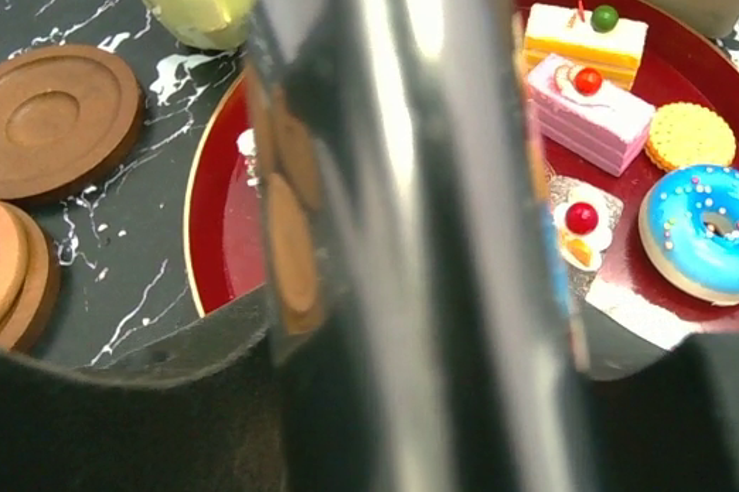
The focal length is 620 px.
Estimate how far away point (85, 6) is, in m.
0.407
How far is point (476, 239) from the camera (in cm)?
7.2
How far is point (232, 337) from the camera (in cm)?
8.4
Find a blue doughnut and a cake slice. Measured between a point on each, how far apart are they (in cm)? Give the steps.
Blue doughnut: pixel (725, 262), depth ≈ 26.8 cm
Cake slice: pixel (592, 116), depth ≈ 30.4 cm
Difference in the image plane ≈ 8.4 cm
Depth difference = 30.4 - 26.8 = 3.6 cm
Straight-line distance = sqrt(difference in the image plane^2 + depth difference^2) = sqrt(8.4^2 + 3.6^2) = 9.1 cm
